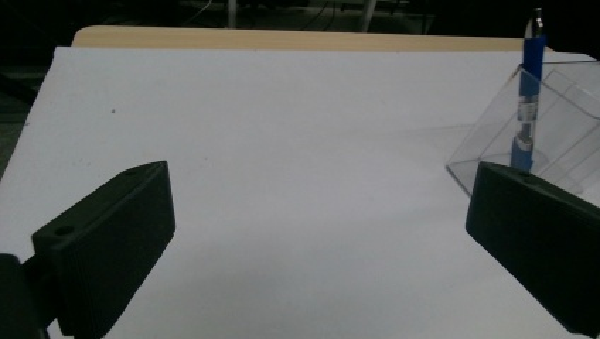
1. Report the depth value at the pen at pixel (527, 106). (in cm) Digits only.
20.6
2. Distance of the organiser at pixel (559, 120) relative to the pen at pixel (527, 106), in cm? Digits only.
2.2
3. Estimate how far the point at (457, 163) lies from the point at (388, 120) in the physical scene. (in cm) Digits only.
7.9
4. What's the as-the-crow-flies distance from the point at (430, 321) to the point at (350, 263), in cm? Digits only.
5.8
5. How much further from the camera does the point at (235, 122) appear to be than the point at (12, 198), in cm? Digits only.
8.0
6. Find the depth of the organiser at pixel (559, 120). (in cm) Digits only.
19.0
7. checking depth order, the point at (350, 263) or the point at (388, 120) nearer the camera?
point at (350, 263)
